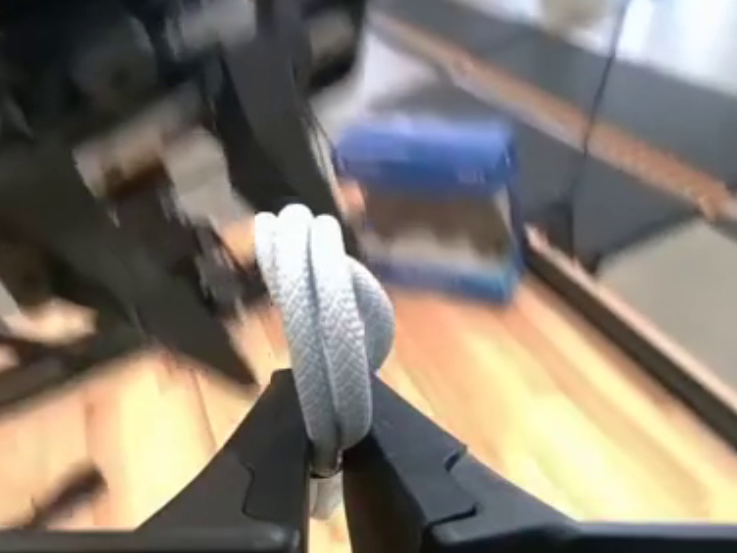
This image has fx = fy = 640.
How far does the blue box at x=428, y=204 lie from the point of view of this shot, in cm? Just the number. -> 68.0
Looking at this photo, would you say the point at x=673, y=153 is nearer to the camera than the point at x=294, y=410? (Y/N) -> N
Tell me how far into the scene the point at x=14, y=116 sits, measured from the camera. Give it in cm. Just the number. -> 15.8
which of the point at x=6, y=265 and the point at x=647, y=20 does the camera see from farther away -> point at x=647, y=20
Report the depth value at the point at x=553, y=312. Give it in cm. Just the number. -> 70.0
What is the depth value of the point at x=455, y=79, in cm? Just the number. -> 325.7
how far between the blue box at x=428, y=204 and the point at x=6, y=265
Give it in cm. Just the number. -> 54.9
